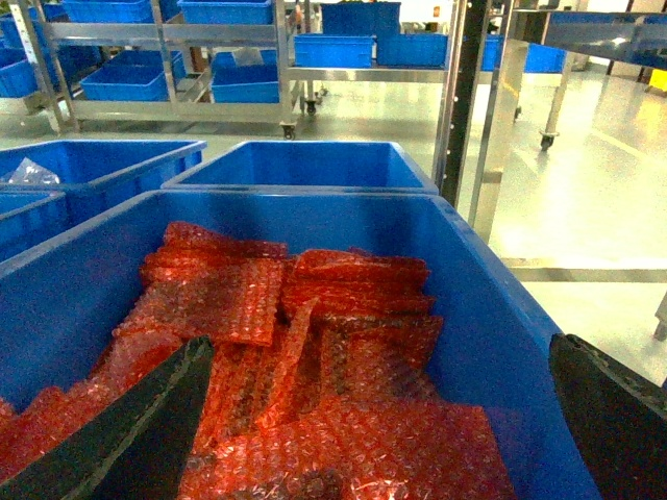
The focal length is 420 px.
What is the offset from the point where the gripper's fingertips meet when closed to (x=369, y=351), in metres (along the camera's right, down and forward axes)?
(0.016, 0.059, 0.270)

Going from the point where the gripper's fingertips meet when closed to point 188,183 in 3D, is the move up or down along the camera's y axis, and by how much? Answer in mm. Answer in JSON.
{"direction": "up", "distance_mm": 126}

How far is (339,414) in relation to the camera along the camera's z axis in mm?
261

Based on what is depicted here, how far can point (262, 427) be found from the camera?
0.250 m

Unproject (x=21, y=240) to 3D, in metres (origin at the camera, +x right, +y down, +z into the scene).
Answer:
(-0.328, -0.019, 0.426)

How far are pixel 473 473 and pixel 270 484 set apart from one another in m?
0.110

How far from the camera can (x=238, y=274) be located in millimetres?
414

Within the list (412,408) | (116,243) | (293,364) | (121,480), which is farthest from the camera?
(116,243)

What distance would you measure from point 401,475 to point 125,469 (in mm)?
189

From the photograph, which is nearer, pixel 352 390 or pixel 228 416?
pixel 228 416

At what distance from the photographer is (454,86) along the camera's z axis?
704 millimetres

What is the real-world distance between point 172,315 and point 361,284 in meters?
0.177

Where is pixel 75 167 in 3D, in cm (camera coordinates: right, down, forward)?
(-61.3, -21.1, 95.8)

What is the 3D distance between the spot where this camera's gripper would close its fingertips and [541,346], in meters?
0.141

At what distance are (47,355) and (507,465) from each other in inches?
12.53

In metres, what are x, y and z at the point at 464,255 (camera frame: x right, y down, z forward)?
(0.100, -0.002, 0.342)

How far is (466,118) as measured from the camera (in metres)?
0.729

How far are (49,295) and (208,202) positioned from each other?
0.216 meters

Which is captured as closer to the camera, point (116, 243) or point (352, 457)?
point (352, 457)

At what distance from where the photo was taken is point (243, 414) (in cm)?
27.4

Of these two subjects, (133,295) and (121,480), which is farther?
(133,295)

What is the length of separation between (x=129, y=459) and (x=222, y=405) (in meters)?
0.228

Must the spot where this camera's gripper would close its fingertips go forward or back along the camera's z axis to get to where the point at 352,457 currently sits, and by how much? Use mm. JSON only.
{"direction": "forward", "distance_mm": 129}

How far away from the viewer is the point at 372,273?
0.417m

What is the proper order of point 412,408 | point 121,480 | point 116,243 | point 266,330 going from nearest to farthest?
point 121,480 → point 412,408 → point 266,330 → point 116,243

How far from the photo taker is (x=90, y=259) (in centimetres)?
35.5

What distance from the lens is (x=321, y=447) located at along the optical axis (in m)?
0.235
